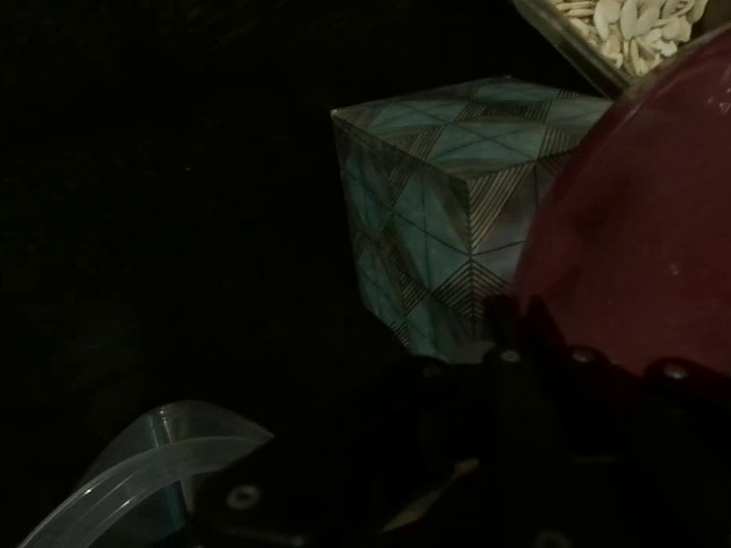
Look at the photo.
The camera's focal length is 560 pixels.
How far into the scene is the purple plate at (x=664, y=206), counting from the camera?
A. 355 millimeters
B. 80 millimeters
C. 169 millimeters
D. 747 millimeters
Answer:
C
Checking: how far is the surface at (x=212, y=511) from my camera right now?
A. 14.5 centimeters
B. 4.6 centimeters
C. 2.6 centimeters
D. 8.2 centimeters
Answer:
D
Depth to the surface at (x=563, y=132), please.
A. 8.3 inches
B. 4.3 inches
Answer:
A
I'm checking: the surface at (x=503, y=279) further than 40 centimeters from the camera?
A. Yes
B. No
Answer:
B
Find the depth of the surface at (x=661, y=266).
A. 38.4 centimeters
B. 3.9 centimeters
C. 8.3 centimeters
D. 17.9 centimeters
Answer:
D
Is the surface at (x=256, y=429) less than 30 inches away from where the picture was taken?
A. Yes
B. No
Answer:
A
